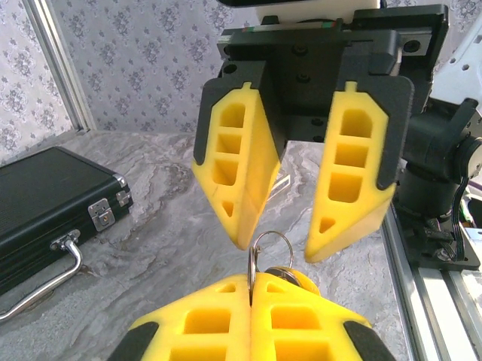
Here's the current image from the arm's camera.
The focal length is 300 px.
1. In this picture, the metal handle at x=65, y=244 is left of the gripper or right? Reply in plain English.
To bring the tool in line with the metal handle at x=65, y=244, nudge it left.
2. how far forward must the claw go to be level with the metal handle at x=65, y=244
Measure in cm. Reply in plain English.
The forward offset of the metal handle at x=65, y=244 from the gripper's fingertips along the approach axis is 21.1 centimeters.
3. Along the tool's pointing axis, how far past the tip is the black case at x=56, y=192? Measure in cm. Reply in plain English.
Along where the gripper points, the separation between its tips and the black case is 26.4 centimeters.
4. distance left right from fingers to the black case? Measure in cm. Reply in plain English.
The side-to-side move that centers the gripper on the black case is 24.8 centimeters to the left.
